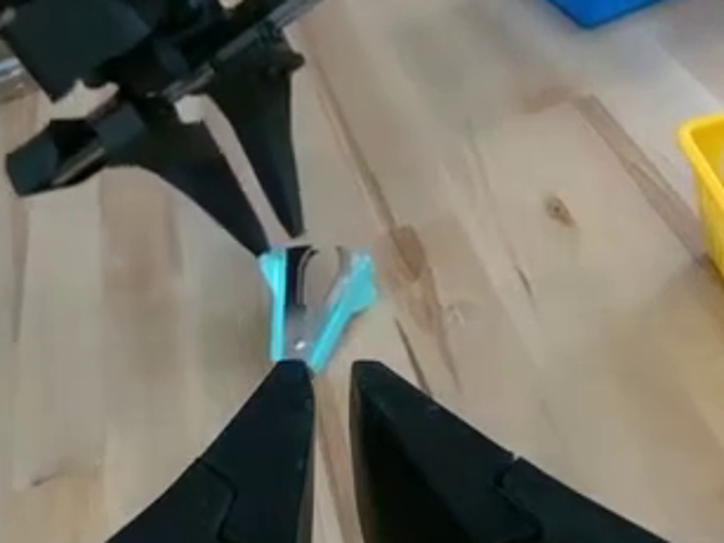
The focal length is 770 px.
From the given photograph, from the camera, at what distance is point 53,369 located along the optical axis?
1.121ft

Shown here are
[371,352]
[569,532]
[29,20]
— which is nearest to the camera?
[569,532]

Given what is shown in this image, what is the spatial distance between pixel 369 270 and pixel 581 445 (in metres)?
0.115

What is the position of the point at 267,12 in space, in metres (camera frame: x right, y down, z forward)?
(-0.036, -0.096, 0.284)

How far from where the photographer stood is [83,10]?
26.1 cm

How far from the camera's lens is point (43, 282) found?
0.381 m

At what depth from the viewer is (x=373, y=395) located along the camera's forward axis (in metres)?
0.092

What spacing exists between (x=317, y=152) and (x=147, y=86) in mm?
139

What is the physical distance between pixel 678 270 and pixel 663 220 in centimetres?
2.7

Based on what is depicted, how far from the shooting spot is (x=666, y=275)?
0.316m

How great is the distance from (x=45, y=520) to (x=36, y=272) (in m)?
0.145

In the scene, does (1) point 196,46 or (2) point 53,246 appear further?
(2) point 53,246

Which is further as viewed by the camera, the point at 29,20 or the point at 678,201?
the point at 678,201

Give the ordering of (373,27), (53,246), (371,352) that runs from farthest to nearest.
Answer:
(373,27) > (53,246) > (371,352)

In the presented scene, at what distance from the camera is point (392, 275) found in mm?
342

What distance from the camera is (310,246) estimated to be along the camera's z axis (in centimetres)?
35.4

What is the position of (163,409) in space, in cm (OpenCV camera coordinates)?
(-8.4, 5.8, 31.7)

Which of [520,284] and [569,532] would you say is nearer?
[569,532]

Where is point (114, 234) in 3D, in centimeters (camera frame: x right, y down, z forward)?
(-13.2, -1.9, 39.4)

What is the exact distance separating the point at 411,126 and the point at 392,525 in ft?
1.108

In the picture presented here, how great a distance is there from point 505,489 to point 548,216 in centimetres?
28.9

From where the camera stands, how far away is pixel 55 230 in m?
0.407

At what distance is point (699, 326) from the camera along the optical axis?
299mm
